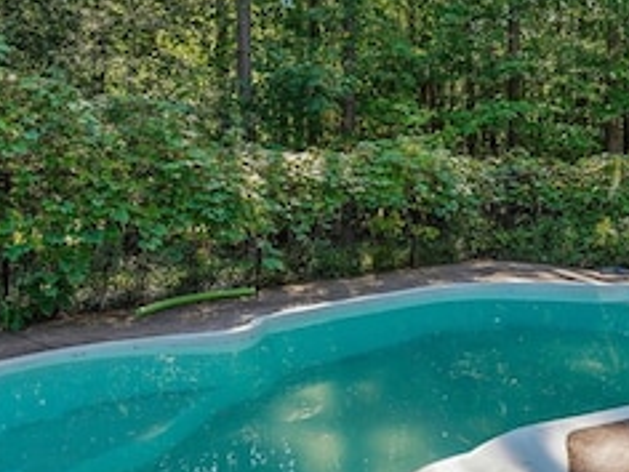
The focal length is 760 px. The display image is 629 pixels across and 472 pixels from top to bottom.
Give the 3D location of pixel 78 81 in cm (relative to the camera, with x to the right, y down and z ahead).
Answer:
(-284, -189, 904)

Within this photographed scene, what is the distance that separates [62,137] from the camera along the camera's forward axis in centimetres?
577

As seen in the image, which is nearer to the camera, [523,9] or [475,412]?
[475,412]

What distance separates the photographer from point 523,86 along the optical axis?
12608mm

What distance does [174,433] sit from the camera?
4694mm

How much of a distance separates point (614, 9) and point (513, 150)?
10.3 feet

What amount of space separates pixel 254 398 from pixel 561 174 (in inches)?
234

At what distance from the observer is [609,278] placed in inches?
302

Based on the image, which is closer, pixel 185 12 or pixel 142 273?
pixel 142 273

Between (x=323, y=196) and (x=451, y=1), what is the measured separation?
6.06 meters

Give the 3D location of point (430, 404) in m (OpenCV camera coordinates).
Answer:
(0.78, 1.11, 5.20)

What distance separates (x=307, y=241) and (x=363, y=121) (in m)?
4.79

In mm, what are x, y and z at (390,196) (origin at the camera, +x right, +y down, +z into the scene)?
(806, -443, 7970)

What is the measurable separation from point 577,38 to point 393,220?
19.9 ft

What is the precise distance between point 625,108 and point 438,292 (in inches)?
269

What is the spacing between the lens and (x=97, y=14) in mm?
9598

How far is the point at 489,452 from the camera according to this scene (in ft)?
11.1

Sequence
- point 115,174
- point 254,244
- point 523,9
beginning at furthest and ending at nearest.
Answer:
point 523,9, point 254,244, point 115,174

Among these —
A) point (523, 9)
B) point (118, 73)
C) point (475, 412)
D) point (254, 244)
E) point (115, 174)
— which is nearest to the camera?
point (475, 412)

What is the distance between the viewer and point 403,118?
11428 millimetres

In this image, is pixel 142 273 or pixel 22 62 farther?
pixel 22 62

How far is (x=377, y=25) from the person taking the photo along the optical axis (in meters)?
11.7

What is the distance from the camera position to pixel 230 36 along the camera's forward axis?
43.7 feet
